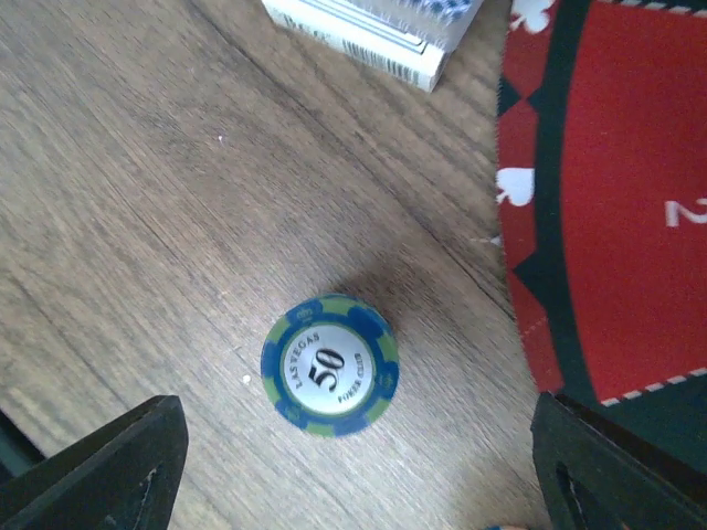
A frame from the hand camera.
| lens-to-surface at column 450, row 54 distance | 144 millimeters |
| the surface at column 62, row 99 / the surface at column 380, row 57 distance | 132 millimeters |
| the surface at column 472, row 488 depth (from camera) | 159 millimeters |
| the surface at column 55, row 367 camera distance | 181 millimeters |
